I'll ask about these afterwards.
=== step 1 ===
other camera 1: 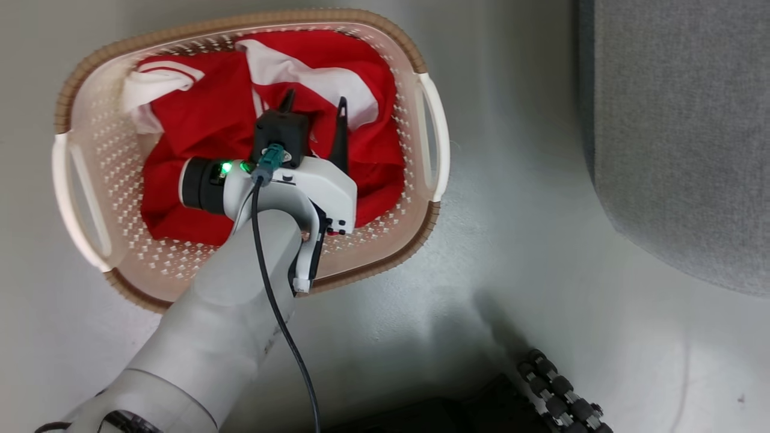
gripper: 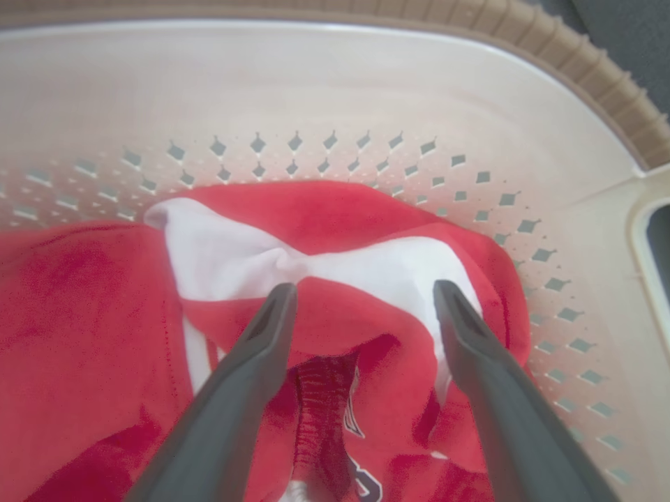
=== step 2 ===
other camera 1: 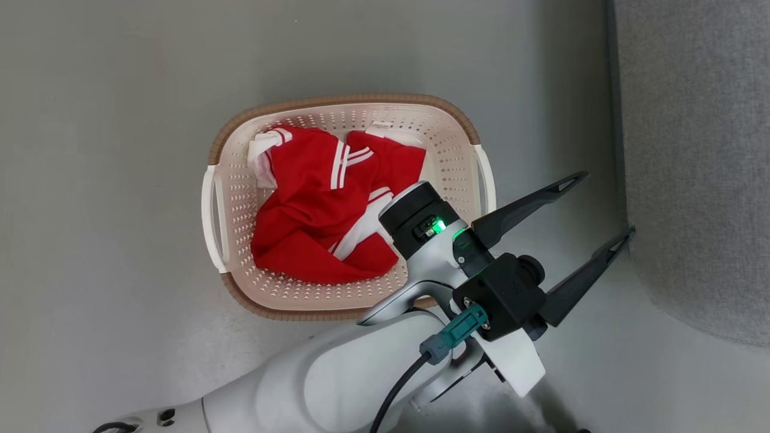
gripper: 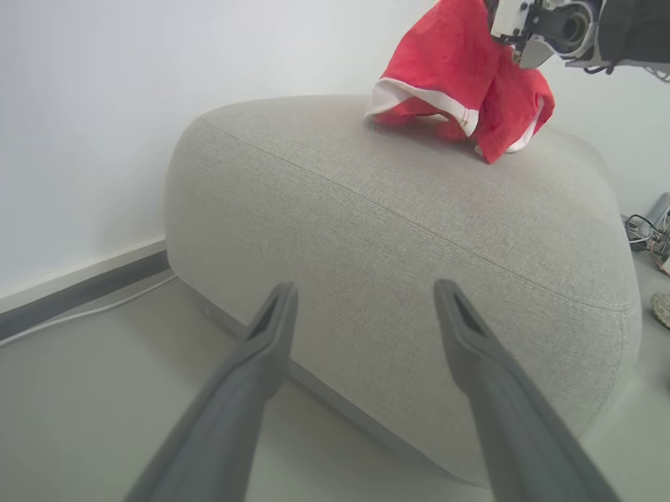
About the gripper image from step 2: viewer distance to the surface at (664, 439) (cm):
51.4
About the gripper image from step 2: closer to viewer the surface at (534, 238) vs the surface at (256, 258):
surface at (534, 238)
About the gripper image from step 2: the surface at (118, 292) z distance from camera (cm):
62.0
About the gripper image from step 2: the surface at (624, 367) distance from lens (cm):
24.4
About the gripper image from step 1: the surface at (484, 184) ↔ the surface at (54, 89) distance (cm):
14.6
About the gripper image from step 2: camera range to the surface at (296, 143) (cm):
37.8
